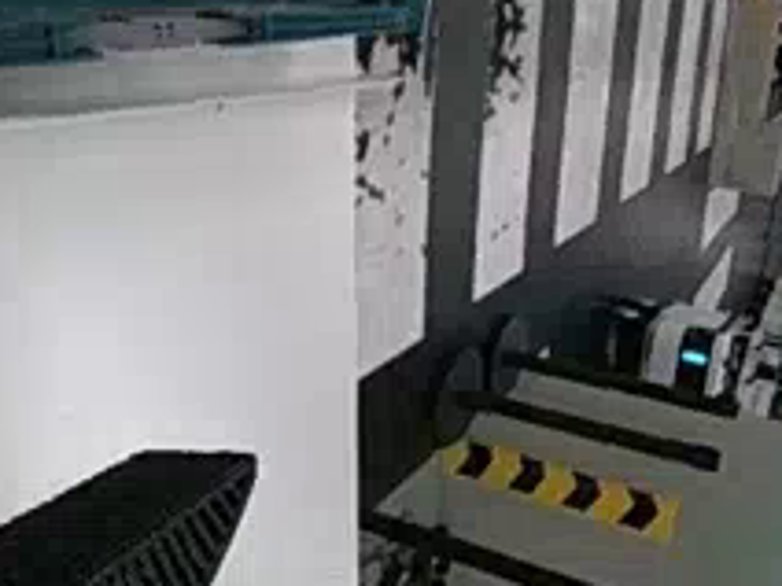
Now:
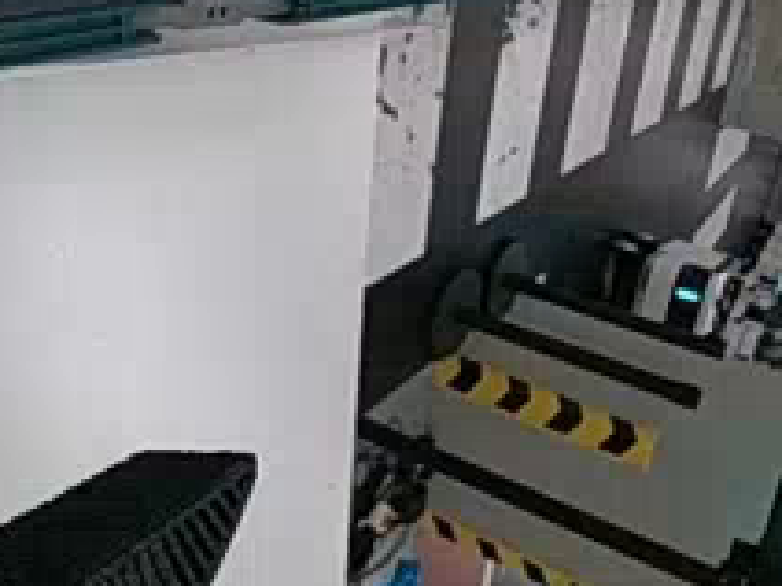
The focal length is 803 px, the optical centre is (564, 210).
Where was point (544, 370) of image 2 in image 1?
[555, 446]
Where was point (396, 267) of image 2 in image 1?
[393, 354]
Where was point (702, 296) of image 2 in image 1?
[710, 358]
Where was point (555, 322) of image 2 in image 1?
[562, 395]
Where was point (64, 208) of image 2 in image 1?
[26, 280]
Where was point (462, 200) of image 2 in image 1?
[458, 280]
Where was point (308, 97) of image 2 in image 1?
[282, 157]
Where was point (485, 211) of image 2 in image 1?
[481, 289]
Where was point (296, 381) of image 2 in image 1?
[290, 460]
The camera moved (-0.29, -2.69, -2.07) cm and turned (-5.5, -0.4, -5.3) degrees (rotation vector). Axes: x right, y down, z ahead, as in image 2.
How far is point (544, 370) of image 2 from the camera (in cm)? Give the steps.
Match in image 1: (555, 446)
Lens distortion: small
Without the rotation = (555, 446) rotated by (5.5, 0.4, 5.3) degrees = (543, 363)
Parallax in y = 363 - 370 = -7 px, too small to triangulate
Depth: about 281.6 cm
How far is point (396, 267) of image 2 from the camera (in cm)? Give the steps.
Match in image 1: (393, 354)
Lens distortion: small
Without the rotation = (393, 354) rotated by (5.5, 0.4, 5.3) degrees = (392, 260)
Parallax in y = 260 - 267 = -7 px, too small to triangulate
Depth: about 233.5 cm
